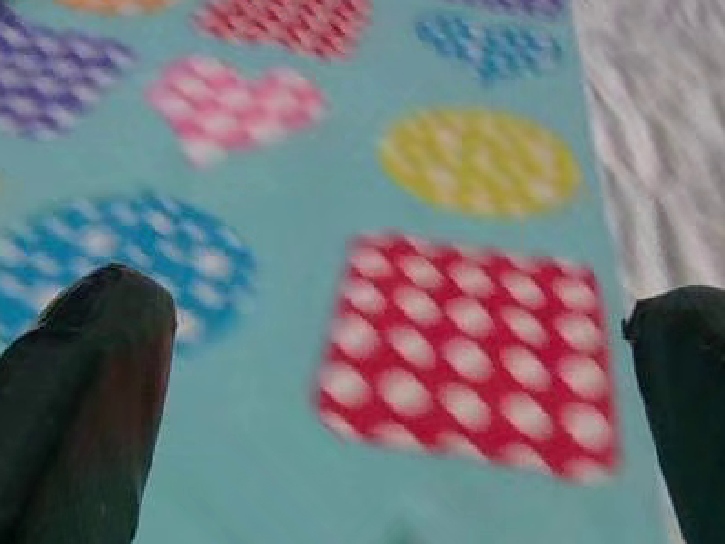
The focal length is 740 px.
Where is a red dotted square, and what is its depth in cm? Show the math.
Pixel: (468, 353)
Edge pixels: (331, 327), (611, 379)
Span in pixels = sqrt((611 - 331)^2 + (379 - 327)^2) = 285 px
Physical span ≈ 13.6 cm
Depth = focal length * physical span / span in pixels = 740 * 13.6 / 285 = 35.3 cm
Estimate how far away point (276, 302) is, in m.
0.37
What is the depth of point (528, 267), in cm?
41.2
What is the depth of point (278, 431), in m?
0.31
